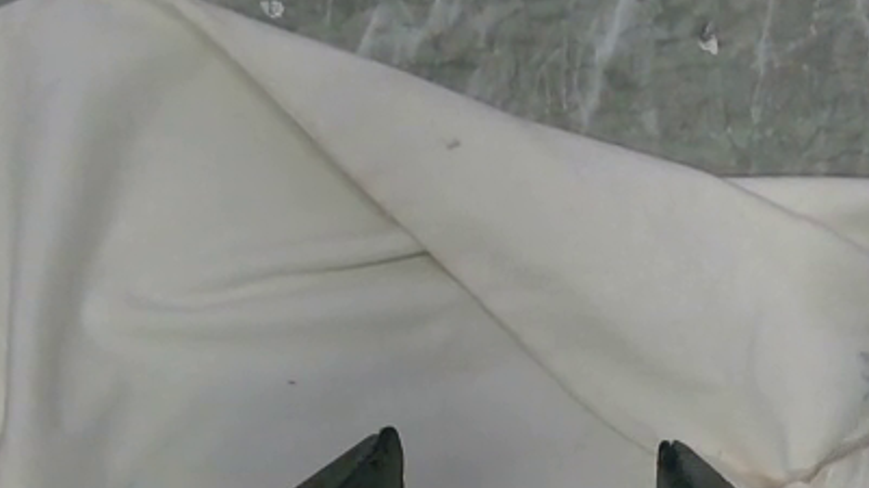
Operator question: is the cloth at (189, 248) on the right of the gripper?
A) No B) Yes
A) No
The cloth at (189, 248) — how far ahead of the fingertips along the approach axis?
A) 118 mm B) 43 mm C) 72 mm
A) 118 mm
